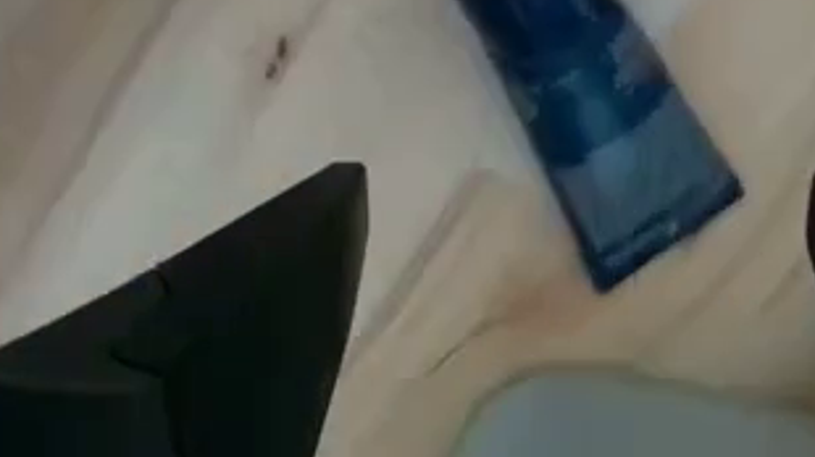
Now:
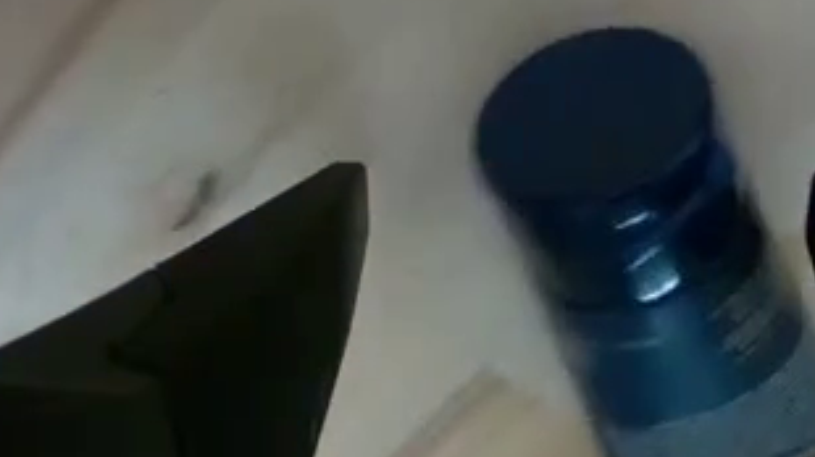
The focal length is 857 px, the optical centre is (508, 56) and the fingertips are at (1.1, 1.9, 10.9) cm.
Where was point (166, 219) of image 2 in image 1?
[261, 71]
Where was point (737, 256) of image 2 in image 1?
[614, 28]
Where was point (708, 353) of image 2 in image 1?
[607, 95]
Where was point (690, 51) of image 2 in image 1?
out of view
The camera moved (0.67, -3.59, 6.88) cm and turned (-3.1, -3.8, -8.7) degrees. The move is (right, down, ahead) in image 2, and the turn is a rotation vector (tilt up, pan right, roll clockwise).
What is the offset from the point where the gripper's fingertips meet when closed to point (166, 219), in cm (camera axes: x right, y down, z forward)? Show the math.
Same point in image 1: (261, 71)
Lens distortion: small
With the camera's turn undone = (261, 71) rotated by (3.1, 3.8, 8.7) degrees = (325, -8)
Disparity in y = -8 - 219 = -227 px
Pixels from centre = -8 - 56 = -64 px
Depth = (focal length * move down - pixels from centre * move ahead) / disparity = (857 * (-3.59) - (-64) * 6.88) / (-227) = (-3076.63 - (-440.32)) / (-227) = -2636.31 / (-227) = 11.6 cm
Right of the camera = (x - centre x) * depth / focal length = (166 - 508) * 11.6 / 857 = -4.6 cm
Down from the camera = (y - centre y) * depth / focal length = (219 - 56) * 11.6 / 857 = 2.2 cm
From the fingertips = (right, down, depth) - fingertips = (-4.6, 2.2, 11.6) - (1.1, 1.9, 10.9) = (-5.7, 0.3, 0.7) cm
If I closed now, would that point be between the fingertips? no
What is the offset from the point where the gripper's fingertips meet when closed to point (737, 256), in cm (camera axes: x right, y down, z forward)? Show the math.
Same point in image 1: (614, 28)
Lens distortion: small
With the camera's turn undone = (614, 28) rotated by (3.1, 3.8, 8.7) degrees = (679, 2)
Disparity in y = 2 - 256 = -254 px
Pixels from centre = 2 - 56 = -54 px
Depth = (focal length * move down - pixels from centre * move ahead) / disparity = (857 * (-3.59) - (-54) * 6.88) / (-254) = (-3076.63 - (-371.52)) / (-254) = -2705.11 / (-254) = 10.7 cm
Right of the camera = (x - centre x) * depth / focal length = (737 - 508) * 10.7 / 857 = 2.9 cm
Down from the camera = (y - centre y) * depth / focal length = (256 - 56) * 10.7 / 857 = 2.5 cm
From the fingertips = (right, down, depth) - fingertips = (2.9, 2.5, 10.7) - (1.1, 1.9, 10.9) = (1.8, 0.6, -0.2) cm
If I closed now, would that point be between the fingertips? yes
